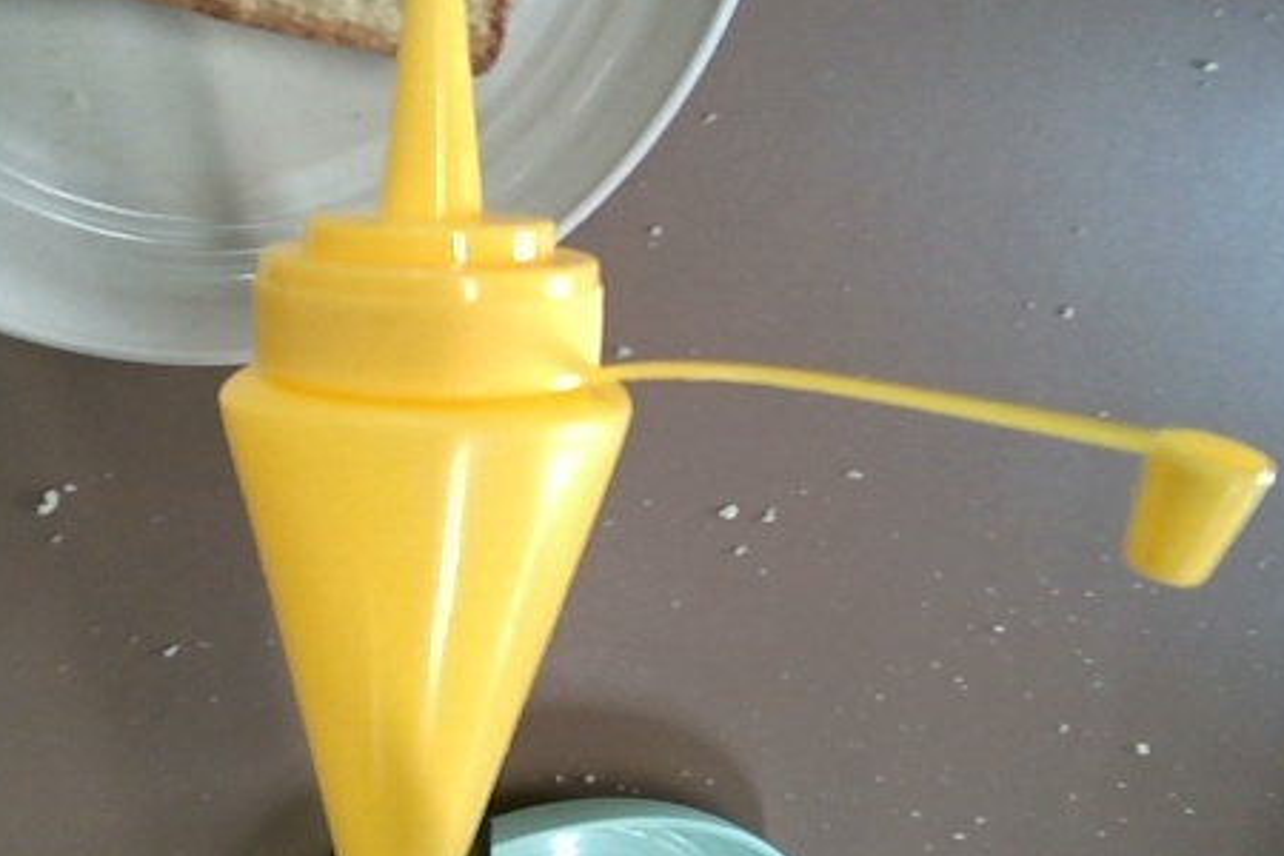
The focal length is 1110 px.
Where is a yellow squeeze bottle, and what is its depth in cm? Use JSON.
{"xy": [420, 418], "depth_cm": 10.8}
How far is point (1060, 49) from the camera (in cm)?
26.3
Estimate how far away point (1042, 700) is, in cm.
38.5
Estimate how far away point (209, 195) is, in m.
0.218
